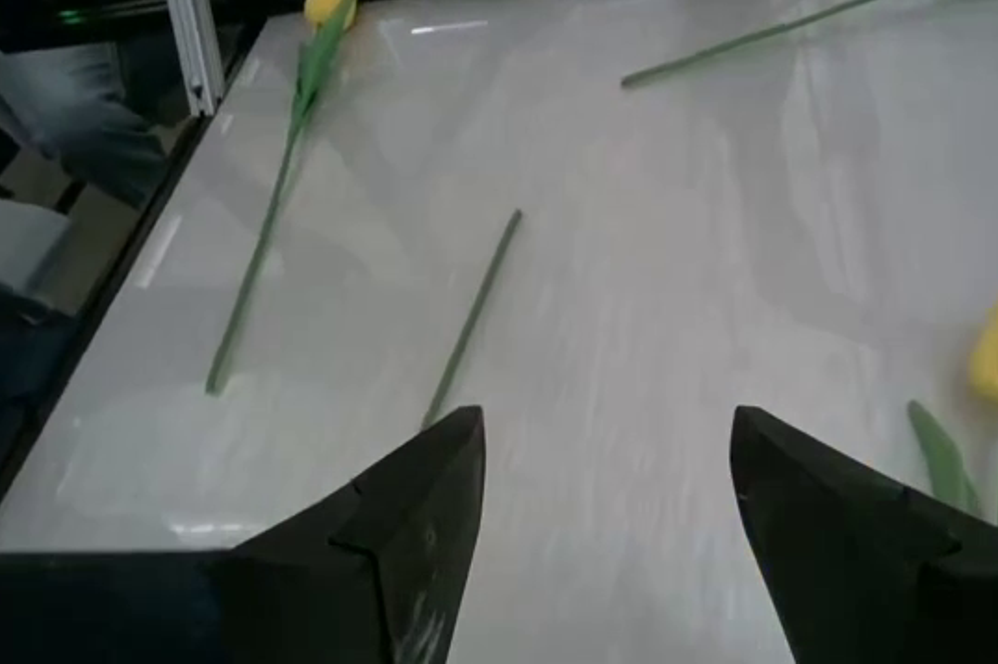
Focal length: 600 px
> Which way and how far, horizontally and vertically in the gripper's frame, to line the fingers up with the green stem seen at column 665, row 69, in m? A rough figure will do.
You'd move 0.05 m to the right and 0.08 m up.
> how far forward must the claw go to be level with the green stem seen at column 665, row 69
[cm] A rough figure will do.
Looks like 29 cm.
